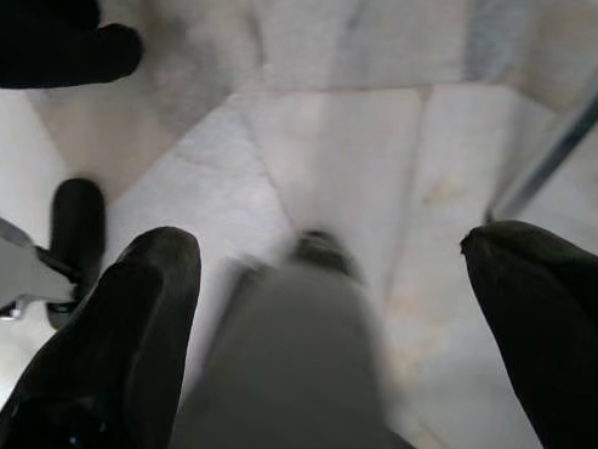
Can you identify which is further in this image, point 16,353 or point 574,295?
point 16,353

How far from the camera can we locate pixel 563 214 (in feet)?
2.027

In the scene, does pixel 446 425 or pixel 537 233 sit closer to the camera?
pixel 537 233

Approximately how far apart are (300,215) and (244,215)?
0.070 m

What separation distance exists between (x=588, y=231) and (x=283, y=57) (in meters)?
0.427

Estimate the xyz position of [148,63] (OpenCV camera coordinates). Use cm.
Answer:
(-18.4, -19.7, 57.5)

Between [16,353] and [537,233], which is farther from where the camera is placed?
[16,353]

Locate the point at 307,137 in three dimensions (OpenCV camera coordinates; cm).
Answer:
(0.9, -10.7, 59.6)

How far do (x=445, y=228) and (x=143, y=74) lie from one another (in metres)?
0.416

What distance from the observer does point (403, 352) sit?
640mm

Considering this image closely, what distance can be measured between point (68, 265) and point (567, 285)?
21.90 inches

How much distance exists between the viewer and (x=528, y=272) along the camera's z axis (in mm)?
82

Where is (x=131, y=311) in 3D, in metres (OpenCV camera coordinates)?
(-0.023, 0.012, 0.066)

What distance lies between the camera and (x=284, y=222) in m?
0.613

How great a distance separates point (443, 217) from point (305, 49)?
26.5 cm

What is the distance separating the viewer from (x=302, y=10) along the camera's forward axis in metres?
0.572

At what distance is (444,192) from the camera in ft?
1.999

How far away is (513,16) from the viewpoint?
582 millimetres

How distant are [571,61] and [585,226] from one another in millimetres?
199

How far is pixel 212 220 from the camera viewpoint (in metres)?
0.612

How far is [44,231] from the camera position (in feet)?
1.995
